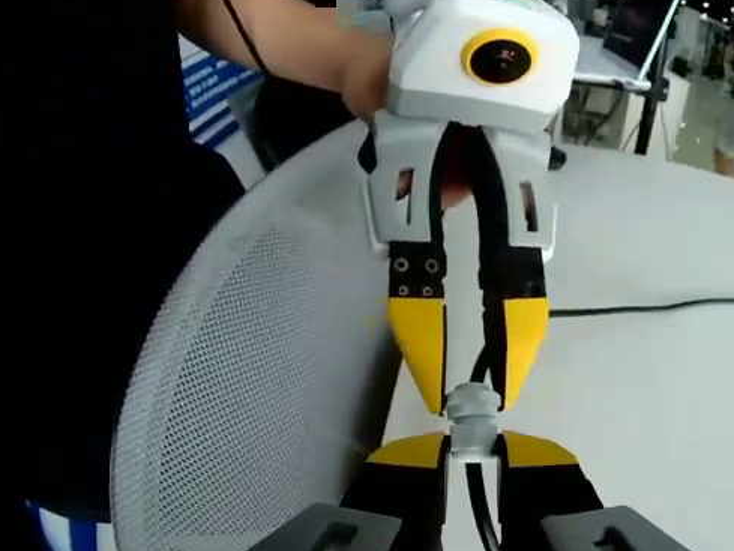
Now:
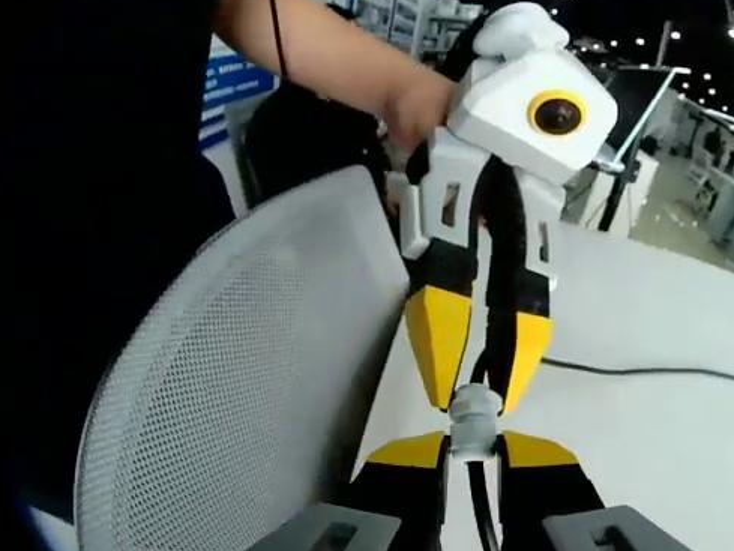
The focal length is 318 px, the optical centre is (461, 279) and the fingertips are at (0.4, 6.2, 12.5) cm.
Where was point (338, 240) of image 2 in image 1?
[347, 201]
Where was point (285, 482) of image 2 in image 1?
[316, 461]
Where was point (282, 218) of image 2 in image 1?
[282, 192]
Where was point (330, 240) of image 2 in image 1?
[339, 203]
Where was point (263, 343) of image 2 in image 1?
[279, 323]
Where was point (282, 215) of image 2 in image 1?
[281, 189]
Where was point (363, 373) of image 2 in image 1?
[387, 341]
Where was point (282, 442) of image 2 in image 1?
[309, 421]
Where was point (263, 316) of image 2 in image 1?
[276, 294]
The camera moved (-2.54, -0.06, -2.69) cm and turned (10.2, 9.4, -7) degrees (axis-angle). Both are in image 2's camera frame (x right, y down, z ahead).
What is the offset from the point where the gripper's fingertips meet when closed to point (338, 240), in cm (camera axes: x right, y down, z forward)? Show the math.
Match in image 1: (347, 201)
Lens distortion: small
Corrected for the turn = (347, 201) rotated by (-10.2, -9.4, 7) degrees = (296, 239)
Shift in x = 296 − 338 = -42 px
Pixels from centre = 296 − 461 = -165 px
Depth = (focal length × move right − pixels from centre × move ahead) / shift = (318 × (-2.54) − (-165) × (-2.69)) / (-42) = (-807.72 − 443.85) / (-42) = -1251.57 / (-42) = 29.8 cm
Right of the camera ≈ -12.2 cm
Down from the camera ≈ -3.9 cm
Offset = (right, down, depth) − fingertips = (-12.2, -3.9, 29.8) − (0.4, 6.2, 12.5) = (-12.6, -10.1, 17.3) cm
Would the fingertips close on that exact spot? no
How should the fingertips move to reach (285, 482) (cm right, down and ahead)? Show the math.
Match in image 1: (316, 461)
Lens distortion: too large to triangulate
Estimated depth ≈ 18.3 cm
Right of the camera ≈ -13.8 cm
Down from the camera ≈ 15.9 cm
Offset = (right, down, depth) − fingertips = (-13.8, 15.9, 18.3) − (0.4, 6.2, 12.5) = (-14.2, 9.7, 5.8) cm
Would the fingertips close on that exact spot? no
